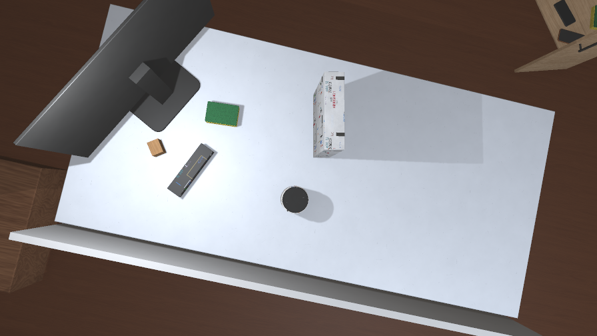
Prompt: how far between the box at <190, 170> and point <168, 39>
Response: About 0.41 m.

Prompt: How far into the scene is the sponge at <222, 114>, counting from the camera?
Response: About 1.34 m.

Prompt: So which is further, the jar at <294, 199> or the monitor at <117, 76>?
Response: The jar.

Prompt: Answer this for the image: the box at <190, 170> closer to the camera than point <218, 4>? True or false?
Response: True.

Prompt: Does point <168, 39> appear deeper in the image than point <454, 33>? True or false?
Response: False.

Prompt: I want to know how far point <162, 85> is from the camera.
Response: About 1.24 m.

